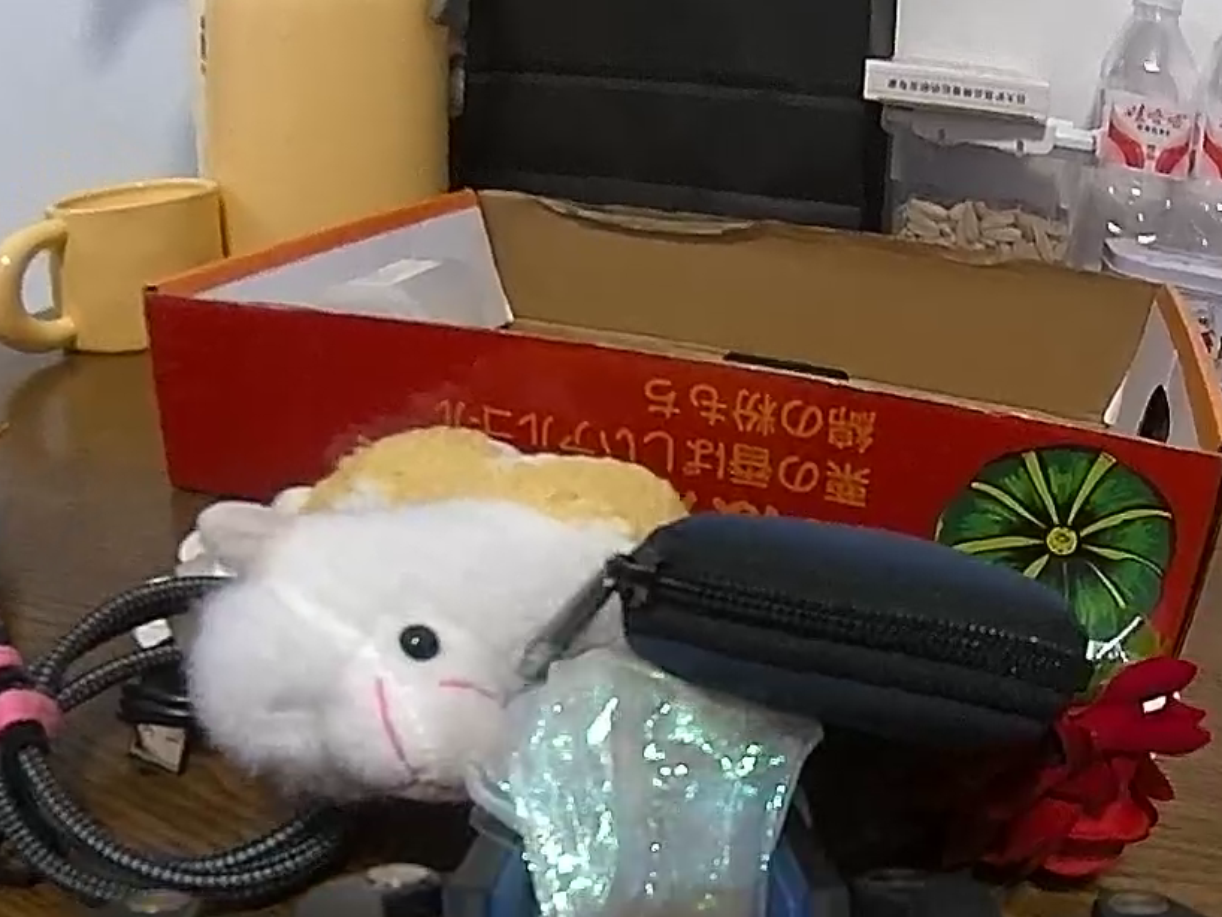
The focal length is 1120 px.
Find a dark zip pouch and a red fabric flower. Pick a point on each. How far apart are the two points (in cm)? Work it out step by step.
Dark zip pouch: at (906, 638), depth ≈ 14.8 cm
Red fabric flower: at (1062, 820), depth ≈ 19.2 cm
Gap in the image plane ≈ 5.6 cm
Depth gap = 19.2 − 14.8 = 4.4 cm
Total distance = √(gap in the image plane² + depth gap²) = √(5.6² + 4.4²) = 7.1 cm
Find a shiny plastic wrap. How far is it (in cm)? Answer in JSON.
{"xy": [640, 786], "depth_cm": 13.4}
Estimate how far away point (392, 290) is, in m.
0.36
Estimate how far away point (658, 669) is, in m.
0.14
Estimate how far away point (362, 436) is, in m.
0.32
